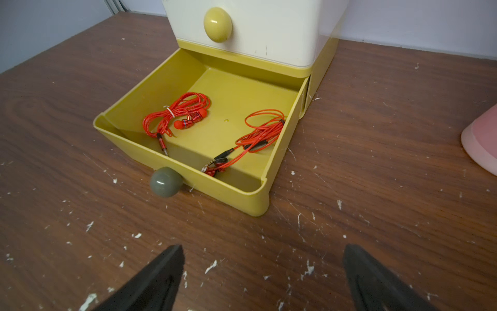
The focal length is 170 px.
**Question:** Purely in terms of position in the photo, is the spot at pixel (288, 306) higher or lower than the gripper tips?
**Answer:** Lower.

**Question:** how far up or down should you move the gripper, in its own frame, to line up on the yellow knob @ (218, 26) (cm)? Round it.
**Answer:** 12 cm up.

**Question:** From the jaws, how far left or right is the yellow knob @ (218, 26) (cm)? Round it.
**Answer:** 4 cm left.

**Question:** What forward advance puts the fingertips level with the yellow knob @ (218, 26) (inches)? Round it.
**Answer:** About 6 in.

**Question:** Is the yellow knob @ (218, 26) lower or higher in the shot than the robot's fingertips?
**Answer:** Higher.

